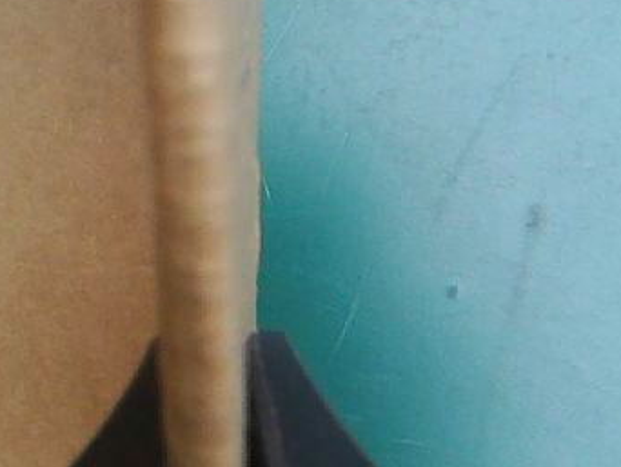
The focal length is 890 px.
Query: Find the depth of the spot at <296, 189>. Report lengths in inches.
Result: 13.2 in
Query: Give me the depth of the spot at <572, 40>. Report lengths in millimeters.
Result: 329 mm
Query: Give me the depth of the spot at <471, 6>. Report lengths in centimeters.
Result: 33.3 cm
